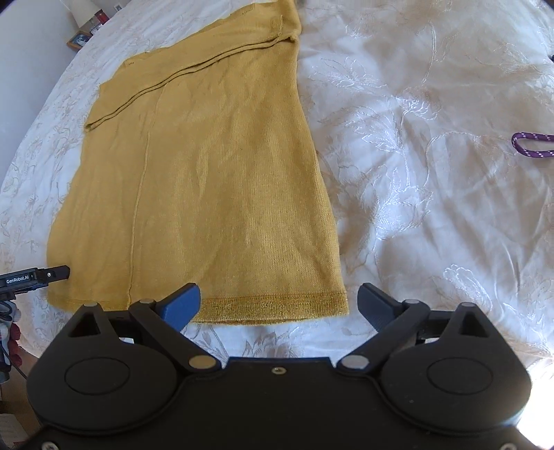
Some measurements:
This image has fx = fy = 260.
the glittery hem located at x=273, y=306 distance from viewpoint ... 17.1 centimeters
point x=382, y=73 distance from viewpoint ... 21.4 centimeters
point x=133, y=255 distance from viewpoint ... 22.0 centimeters
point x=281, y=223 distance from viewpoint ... 18.7 centimeters
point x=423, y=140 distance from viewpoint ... 17.2 centimeters
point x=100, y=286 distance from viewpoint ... 22.3 centimeters
